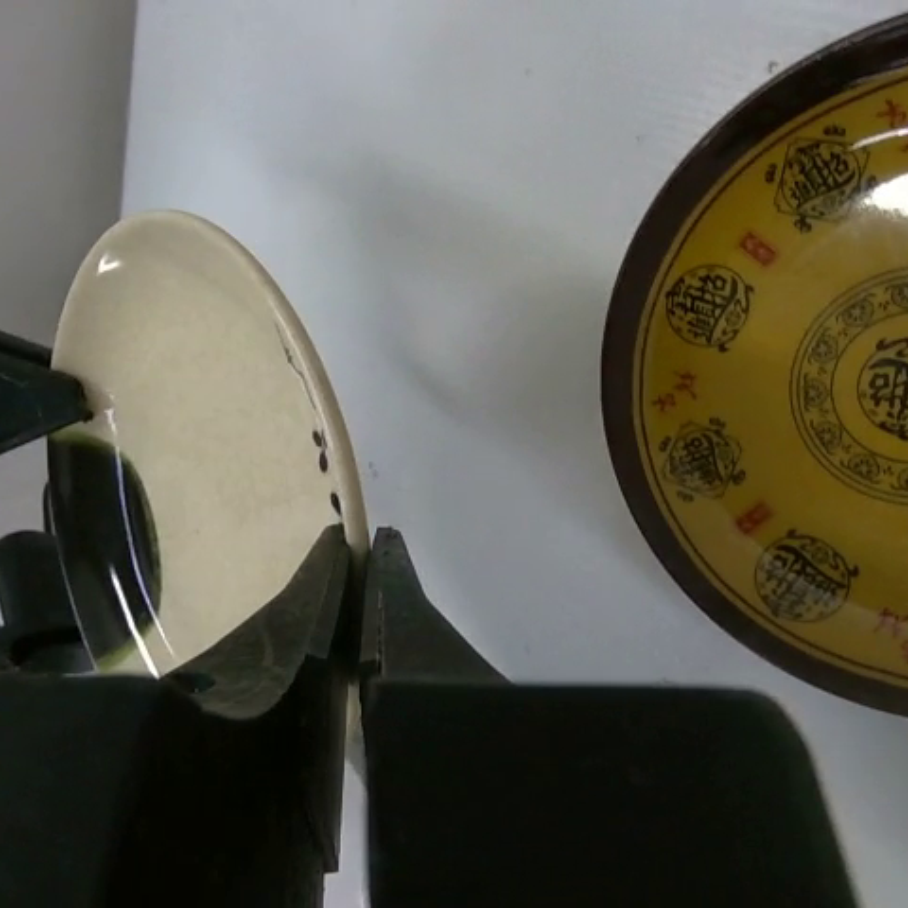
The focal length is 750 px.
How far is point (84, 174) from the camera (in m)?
0.628
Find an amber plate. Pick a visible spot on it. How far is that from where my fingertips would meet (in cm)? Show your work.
Where the fingertips would meet: pixel (364, 544), depth ≈ 14.9 cm
Amber plate: pixel (795, 331), depth ≈ 18.8 cm
Ahead = object depth − fingertip depth = 18.8 − 14.9 = 3.9 cm
Right of the fingertips ≈ 10.9 cm
Down from the fingertips ≈ -4.9 cm
Distance = √(ahead² + right² + down²) = √(3.9² + 10.9² + (-4.9)²) = 12.6 cm
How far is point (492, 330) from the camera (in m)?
0.279
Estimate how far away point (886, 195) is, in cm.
16.9
